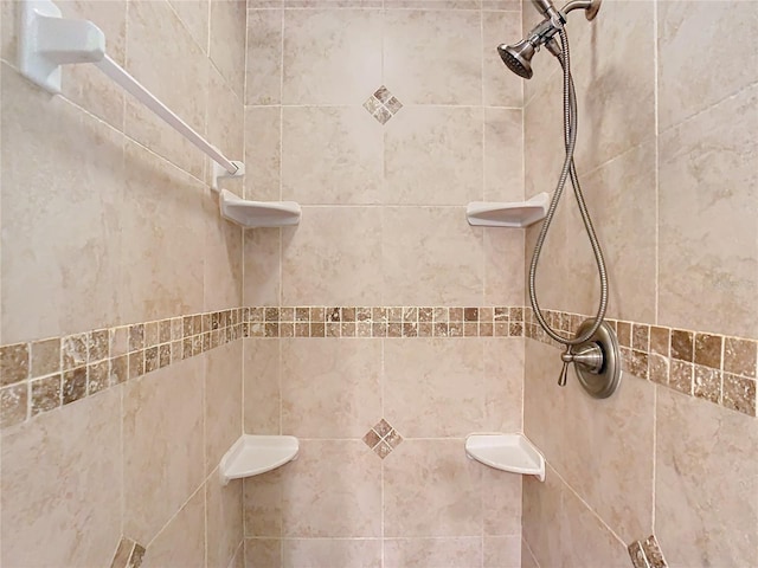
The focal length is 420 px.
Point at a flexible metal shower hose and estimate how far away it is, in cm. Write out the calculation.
Position in the image: (582, 208)
Edges: (563, 28), (570, 346)
Size in the image = √((570 − 563)² + (346 − 28)²) = 318 px
Physical size ≈ 68.0 cm
Distance = focal length × physical size / size in the image = 420 × 68.0 / 318 = 89.8 cm
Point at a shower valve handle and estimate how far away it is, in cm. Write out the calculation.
Position in the image: (582, 360)
Edges: (558, 378), (602, 349)
Size in the image = √((602 − 558)² + (378 − 349)²) = 53 px
Physical size ≈ 11.2 cm
Distance = focal length × physical size / size in the image = 420 × 11.2 / 53 = 88.8 cm
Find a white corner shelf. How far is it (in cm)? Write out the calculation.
Position in the image: (507, 453)
Edges: (466, 441), (544, 464)
Size in the image = √((544 − 466)² + (464 − 441)²) = 81 px
Physical size ≈ 24.2 cm
Distance = focal length × physical size / size in the image = 420 × 24.2 / 81 = 125.5 cm
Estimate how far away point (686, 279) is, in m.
0.71
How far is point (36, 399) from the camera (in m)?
0.61
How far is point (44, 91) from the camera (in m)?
0.62
